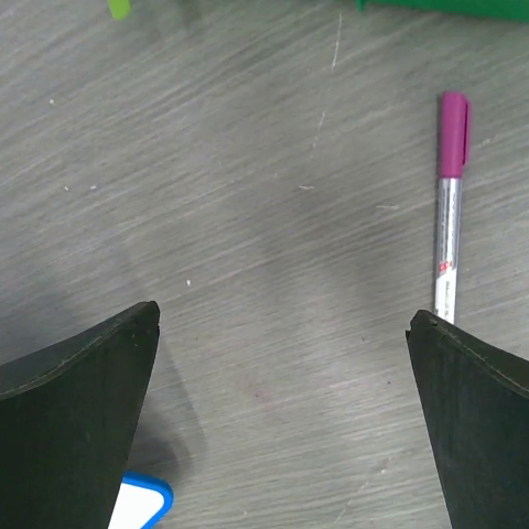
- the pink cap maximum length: 4.2 cm
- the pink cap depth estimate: 21.6 cm
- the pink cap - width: 1.4 cm
